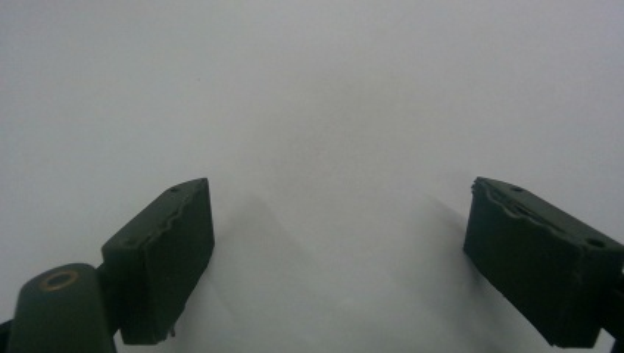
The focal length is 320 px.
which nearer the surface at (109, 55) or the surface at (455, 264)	the surface at (455, 264)
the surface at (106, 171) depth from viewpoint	11.5 cm
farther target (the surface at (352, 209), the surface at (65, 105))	the surface at (65, 105)
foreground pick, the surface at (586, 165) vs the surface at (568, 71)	the surface at (586, 165)
